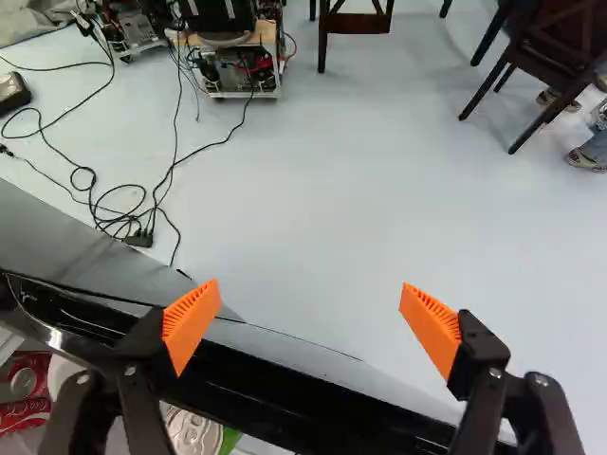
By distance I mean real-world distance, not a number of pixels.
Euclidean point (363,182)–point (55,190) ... 5.4ft
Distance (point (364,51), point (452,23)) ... 3.0ft
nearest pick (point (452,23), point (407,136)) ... point (407,136)
